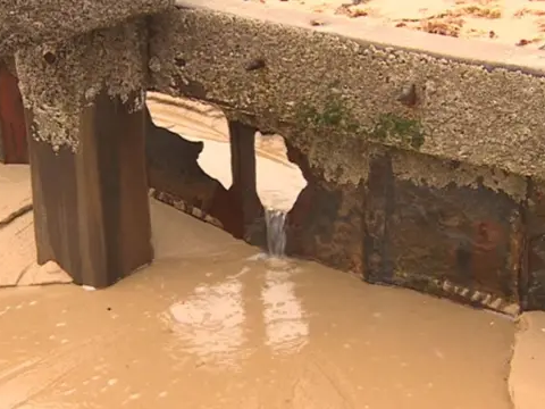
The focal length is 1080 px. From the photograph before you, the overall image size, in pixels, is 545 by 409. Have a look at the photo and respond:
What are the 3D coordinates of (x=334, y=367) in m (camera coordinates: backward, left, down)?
(-3.44, -0.20, 0.52)

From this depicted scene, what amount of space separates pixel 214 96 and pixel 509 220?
3.50 ft

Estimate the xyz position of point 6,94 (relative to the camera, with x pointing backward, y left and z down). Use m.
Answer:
(-4.41, 1.09, -0.45)

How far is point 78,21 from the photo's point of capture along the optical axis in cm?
315

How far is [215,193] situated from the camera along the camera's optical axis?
425cm

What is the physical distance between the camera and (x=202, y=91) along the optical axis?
145 inches

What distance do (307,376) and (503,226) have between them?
81 centimetres

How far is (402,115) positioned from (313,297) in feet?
2.76

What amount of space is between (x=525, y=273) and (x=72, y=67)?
1629 mm

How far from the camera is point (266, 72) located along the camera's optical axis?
138 inches

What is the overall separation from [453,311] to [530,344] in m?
0.35

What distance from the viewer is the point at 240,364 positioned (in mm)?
3485

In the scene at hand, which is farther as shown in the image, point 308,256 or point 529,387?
point 308,256

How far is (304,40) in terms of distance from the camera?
3.38 metres

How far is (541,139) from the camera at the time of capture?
310cm

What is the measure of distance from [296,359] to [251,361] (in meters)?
0.15

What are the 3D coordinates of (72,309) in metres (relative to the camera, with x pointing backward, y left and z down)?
(-3.80, 0.71, 0.37)

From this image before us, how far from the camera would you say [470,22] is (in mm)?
3633

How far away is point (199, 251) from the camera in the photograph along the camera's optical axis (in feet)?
13.6

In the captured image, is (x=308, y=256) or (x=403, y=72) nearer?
(x=403, y=72)
